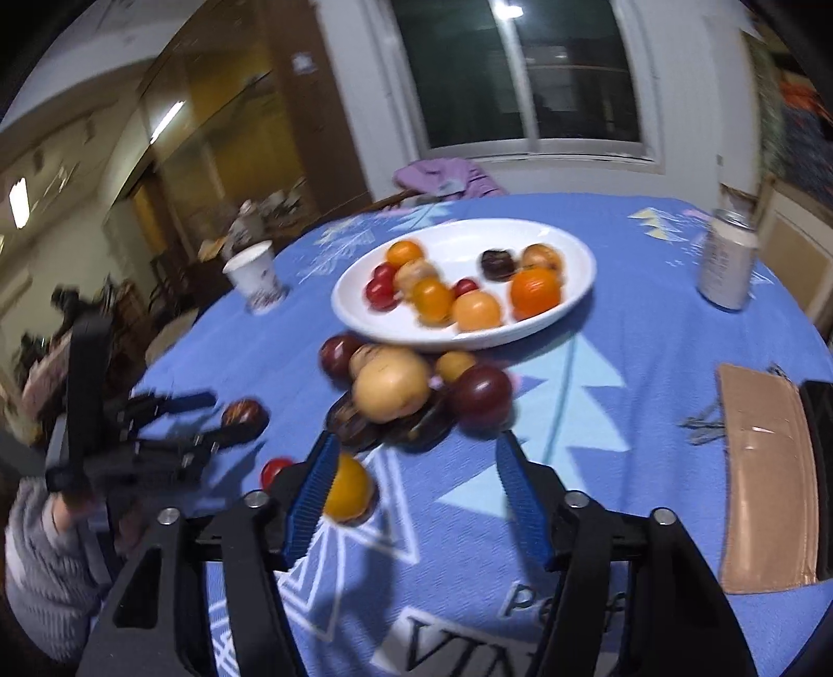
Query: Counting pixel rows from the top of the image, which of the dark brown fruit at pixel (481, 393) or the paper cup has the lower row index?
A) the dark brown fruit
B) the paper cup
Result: B) the paper cup
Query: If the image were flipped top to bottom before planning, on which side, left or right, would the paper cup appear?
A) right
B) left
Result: B) left
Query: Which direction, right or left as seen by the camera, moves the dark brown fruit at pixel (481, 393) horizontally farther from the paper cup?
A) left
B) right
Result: B) right
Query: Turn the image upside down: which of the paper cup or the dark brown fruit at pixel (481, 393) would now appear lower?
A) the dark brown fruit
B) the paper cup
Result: B) the paper cup
